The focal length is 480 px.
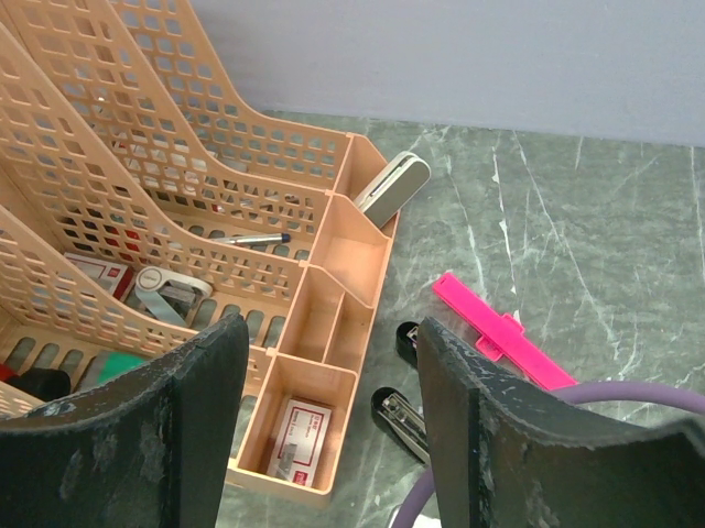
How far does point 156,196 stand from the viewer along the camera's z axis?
502 mm

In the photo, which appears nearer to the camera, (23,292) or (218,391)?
(218,391)

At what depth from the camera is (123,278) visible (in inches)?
17.78

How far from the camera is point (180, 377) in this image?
0.300ft

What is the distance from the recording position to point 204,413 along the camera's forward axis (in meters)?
0.103

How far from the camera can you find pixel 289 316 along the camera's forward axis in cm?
35.9

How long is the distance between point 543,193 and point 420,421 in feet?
1.080

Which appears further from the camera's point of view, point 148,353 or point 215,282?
point 215,282

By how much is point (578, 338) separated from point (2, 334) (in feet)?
1.756

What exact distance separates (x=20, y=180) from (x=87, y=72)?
0.105 metres

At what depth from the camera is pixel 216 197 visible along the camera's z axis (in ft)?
1.572

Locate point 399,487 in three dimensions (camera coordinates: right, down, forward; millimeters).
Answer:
(38, 180, 380)

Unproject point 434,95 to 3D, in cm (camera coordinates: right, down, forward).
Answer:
(10.4, -21.3, 60.0)

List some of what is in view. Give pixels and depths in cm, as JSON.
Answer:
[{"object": "orange file rack", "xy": [106, 165], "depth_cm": 34.8}]

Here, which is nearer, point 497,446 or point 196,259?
point 497,446

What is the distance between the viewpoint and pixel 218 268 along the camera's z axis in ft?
1.430

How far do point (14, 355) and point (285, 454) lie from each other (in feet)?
0.857

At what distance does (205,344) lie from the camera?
111 millimetres
